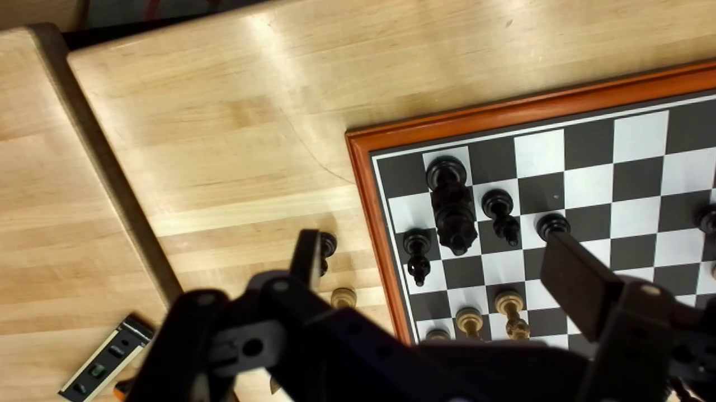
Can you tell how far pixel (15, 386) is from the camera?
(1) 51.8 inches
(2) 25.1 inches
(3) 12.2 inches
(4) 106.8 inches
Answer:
(2)
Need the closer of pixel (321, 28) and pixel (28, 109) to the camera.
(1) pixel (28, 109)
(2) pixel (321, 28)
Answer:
(2)
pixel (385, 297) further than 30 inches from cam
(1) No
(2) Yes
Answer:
(1)
